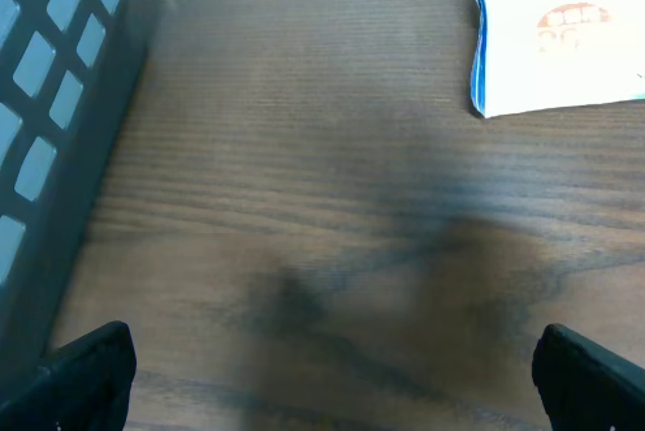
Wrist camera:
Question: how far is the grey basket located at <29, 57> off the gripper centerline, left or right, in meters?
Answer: 0.117 m to the left

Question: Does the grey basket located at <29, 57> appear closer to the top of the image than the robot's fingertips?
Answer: yes

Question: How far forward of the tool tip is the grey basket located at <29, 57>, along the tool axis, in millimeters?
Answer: 100 mm

